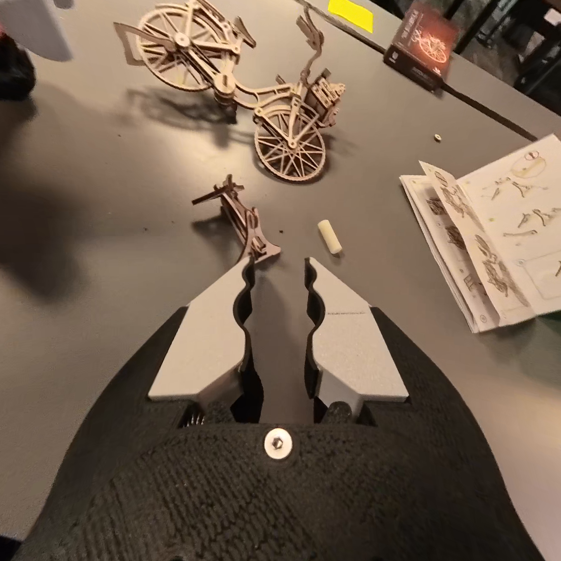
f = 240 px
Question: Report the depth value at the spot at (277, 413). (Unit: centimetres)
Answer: 14cm

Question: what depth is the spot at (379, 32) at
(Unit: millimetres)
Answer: 389mm

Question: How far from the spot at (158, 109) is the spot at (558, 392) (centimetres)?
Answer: 41cm

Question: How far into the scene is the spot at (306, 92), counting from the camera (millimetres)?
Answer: 207mm

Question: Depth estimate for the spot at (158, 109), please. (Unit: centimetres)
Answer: 20cm

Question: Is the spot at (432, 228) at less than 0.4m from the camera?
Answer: yes

